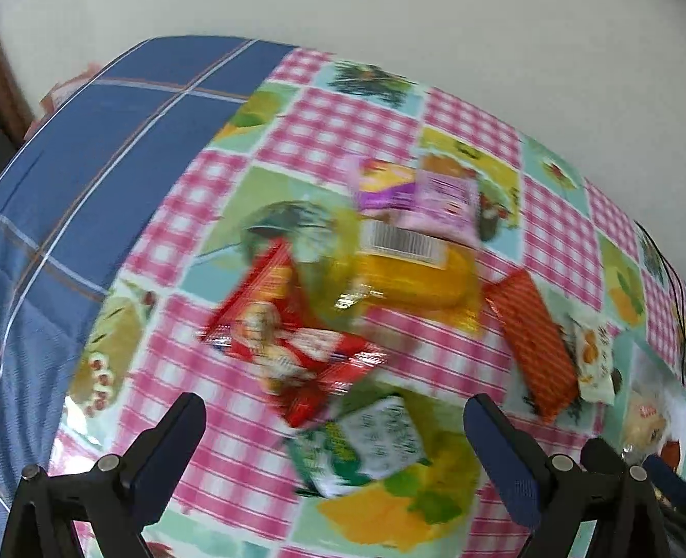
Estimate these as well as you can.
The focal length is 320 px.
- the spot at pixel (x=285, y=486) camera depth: 151 mm.
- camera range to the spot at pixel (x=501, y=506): 162 mm.
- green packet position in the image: (x=375, y=442)
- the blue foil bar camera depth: Not visible.
